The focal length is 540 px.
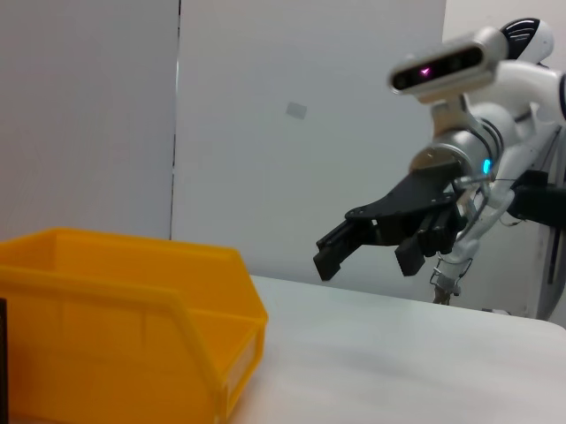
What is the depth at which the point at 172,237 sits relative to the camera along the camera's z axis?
89.6cm

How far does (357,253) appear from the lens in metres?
0.837

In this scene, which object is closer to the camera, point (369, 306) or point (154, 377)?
point (154, 377)

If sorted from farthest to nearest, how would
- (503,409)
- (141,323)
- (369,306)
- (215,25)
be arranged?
(215,25), (369,306), (503,409), (141,323)

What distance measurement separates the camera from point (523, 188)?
1948 mm

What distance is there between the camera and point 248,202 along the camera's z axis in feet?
2.819

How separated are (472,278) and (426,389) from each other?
2.072m

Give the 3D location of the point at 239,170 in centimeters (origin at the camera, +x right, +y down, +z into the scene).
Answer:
(-6.0, -7.0, 85.5)

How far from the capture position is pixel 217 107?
2.778 ft

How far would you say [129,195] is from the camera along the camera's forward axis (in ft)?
2.498

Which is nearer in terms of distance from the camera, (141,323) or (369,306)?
(141,323)

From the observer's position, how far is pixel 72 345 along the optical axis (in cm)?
38.8

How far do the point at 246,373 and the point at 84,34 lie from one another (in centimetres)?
43.9

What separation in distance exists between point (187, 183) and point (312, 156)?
0.210 metres

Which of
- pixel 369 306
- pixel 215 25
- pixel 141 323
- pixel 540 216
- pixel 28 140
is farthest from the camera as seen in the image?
pixel 540 216

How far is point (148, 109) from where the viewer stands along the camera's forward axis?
2.574 ft

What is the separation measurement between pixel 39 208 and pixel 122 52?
244 mm

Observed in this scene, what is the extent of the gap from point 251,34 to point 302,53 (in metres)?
0.084

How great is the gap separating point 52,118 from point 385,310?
475 mm

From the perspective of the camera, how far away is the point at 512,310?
2.432 meters

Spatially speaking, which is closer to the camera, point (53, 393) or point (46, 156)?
point (53, 393)

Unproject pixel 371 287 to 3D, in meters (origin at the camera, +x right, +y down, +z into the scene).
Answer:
(0.147, 0.114, 0.840)

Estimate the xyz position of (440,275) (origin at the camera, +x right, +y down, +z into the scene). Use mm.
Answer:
(603, 223, 1995)
